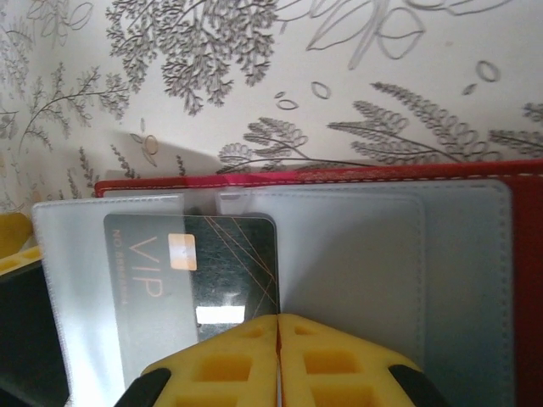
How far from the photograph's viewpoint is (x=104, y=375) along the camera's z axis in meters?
0.12

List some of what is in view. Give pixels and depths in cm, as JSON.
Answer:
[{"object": "black credit card", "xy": [230, 264], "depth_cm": 9.6}]

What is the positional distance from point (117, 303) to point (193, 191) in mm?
49

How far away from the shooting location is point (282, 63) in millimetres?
85

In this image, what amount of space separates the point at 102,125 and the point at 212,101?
0.07 metres

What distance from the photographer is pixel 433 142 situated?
68 mm

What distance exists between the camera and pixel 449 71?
0.06 m

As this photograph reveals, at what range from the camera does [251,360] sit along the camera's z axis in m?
0.07

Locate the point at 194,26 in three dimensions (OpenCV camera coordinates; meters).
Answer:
(-0.024, -0.054, 0.101)

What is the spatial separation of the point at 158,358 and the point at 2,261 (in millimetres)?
72

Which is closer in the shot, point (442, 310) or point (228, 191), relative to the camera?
point (442, 310)

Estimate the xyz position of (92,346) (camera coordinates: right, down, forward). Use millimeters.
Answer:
(-67, 53, 121)

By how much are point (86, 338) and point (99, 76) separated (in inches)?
4.09

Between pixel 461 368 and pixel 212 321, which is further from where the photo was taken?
pixel 212 321

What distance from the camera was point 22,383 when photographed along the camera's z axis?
0.365 feet

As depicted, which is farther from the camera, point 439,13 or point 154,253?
point 154,253

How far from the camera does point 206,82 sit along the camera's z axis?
0.10 m

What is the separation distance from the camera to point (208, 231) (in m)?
0.10
